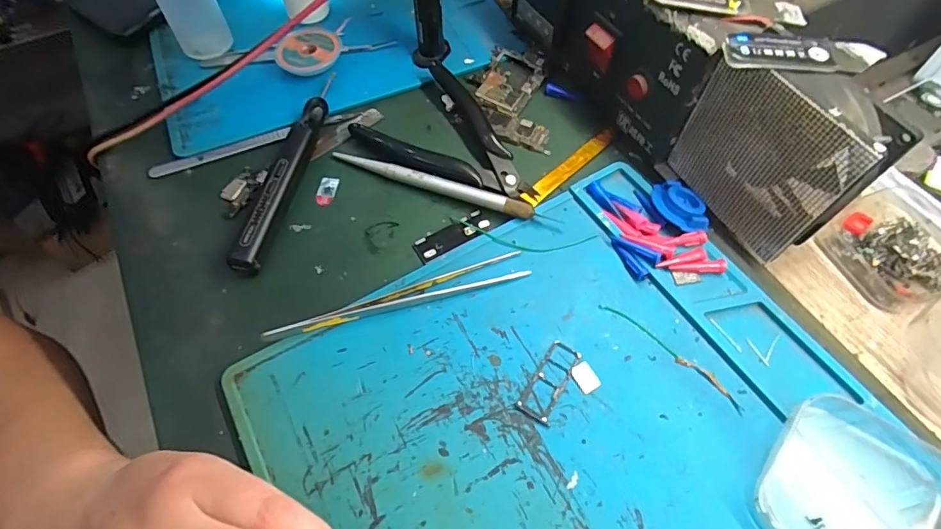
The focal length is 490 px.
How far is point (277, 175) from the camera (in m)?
0.278
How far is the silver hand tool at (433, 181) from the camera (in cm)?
28.6
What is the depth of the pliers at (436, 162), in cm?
30.1
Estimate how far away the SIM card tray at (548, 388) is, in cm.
22.6
